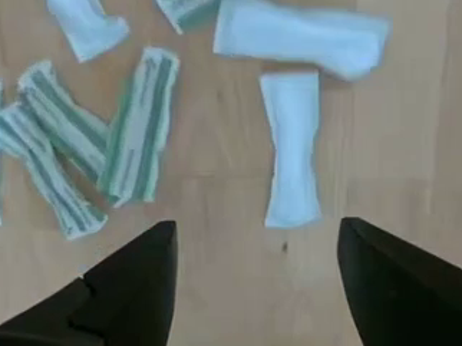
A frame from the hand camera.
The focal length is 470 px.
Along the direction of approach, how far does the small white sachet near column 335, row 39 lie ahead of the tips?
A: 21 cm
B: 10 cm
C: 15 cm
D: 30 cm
C
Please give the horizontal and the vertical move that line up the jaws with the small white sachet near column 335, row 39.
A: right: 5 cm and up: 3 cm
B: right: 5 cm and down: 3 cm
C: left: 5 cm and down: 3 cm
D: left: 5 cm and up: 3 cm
A
